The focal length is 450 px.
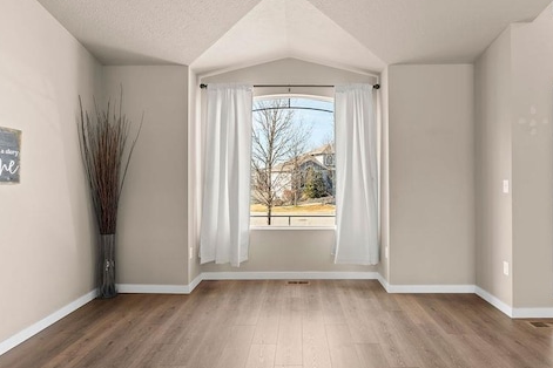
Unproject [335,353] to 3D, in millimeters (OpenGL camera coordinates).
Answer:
(410, -1178, -3117)

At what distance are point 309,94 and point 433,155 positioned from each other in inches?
66.8

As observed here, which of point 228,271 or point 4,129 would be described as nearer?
point 4,129

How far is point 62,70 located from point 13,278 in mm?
1867

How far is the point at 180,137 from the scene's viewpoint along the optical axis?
489 centimetres

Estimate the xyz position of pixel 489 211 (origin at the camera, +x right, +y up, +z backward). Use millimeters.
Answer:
(2112, -274, -4372)

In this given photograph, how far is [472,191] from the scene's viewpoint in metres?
4.73

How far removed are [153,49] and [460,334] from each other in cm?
381

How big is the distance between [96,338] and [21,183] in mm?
1318

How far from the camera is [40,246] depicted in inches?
147

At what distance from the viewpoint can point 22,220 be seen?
3.51 meters

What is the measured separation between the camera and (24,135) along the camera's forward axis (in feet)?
11.6

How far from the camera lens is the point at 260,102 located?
18.8 ft

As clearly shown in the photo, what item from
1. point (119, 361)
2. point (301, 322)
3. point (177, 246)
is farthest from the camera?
point (177, 246)

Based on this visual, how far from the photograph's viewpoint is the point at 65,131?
4.16 m

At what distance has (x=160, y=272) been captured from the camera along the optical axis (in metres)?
4.88

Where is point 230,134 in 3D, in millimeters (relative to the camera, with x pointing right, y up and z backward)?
(-536, 590, -5293)

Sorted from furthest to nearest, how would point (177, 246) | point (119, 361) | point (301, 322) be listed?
point (177, 246) > point (301, 322) > point (119, 361)

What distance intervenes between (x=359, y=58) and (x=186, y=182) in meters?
2.34

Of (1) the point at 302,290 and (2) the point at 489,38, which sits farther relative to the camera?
(1) the point at 302,290

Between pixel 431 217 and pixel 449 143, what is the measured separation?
82 cm

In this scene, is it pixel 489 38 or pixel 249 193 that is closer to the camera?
pixel 489 38

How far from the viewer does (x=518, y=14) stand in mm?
3736
